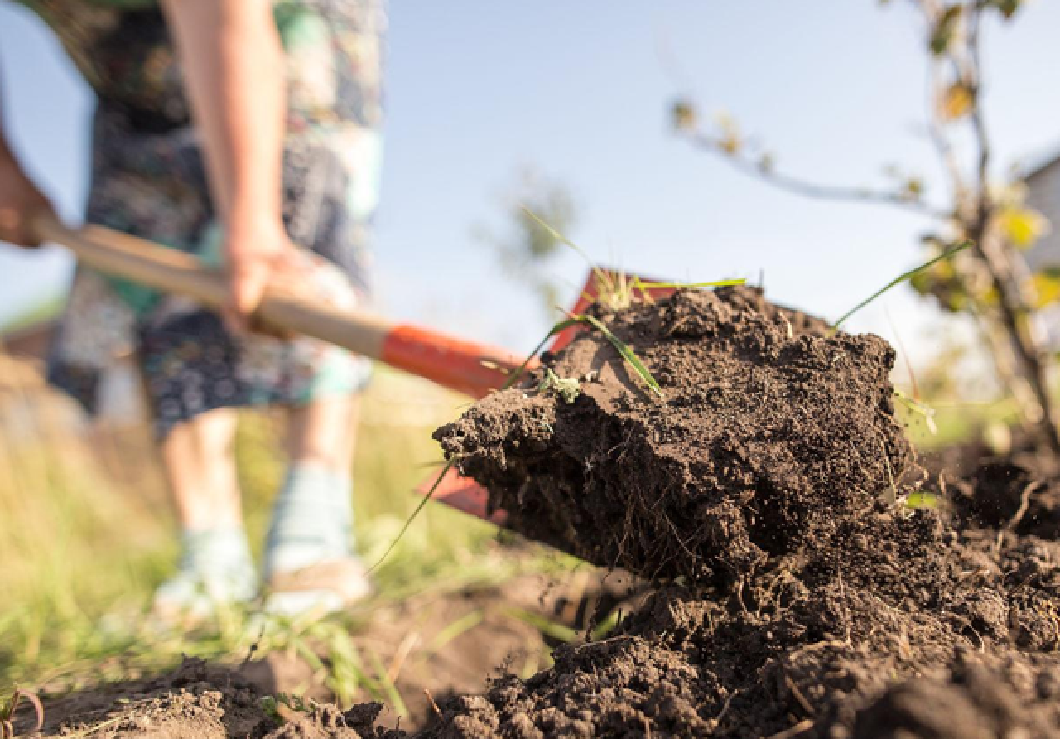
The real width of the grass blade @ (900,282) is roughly 0.4cm.
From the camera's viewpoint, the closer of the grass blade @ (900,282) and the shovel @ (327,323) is the grass blade.
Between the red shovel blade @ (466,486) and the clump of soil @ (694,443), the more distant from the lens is the red shovel blade.
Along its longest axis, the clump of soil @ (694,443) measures 26.3cm.
